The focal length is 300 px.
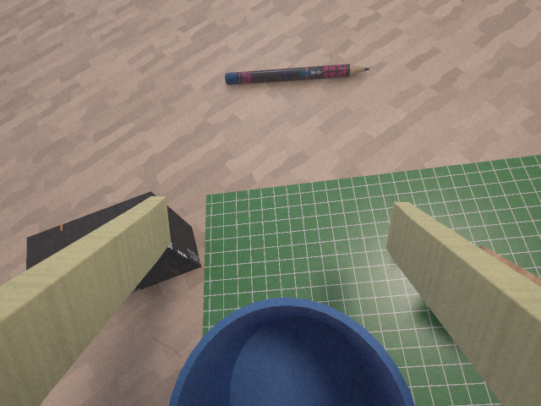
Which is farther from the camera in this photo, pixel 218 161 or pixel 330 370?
pixel 218 161

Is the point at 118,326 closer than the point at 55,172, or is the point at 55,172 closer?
the point at 118,326

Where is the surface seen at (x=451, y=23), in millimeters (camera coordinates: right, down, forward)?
(164, -163, 271)

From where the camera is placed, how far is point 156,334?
0.650 feet

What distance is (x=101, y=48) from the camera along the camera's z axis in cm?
32.6

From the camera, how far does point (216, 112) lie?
26.7 centimetres

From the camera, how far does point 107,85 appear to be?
301 millimetres

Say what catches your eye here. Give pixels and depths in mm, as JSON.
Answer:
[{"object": "pen", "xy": [292, 74], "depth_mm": 261}]

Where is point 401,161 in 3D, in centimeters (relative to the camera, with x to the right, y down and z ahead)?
(9.8, -3.1, 22.4)

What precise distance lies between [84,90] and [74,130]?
0.163ft

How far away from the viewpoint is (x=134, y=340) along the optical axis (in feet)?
0.651

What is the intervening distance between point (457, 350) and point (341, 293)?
0.229 ft

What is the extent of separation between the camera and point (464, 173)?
8.34 inches

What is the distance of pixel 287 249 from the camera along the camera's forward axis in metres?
0.208

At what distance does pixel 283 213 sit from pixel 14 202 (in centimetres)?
23.4

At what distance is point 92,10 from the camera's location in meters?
0.357

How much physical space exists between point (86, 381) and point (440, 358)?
218 mm

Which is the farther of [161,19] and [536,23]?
[161,19]
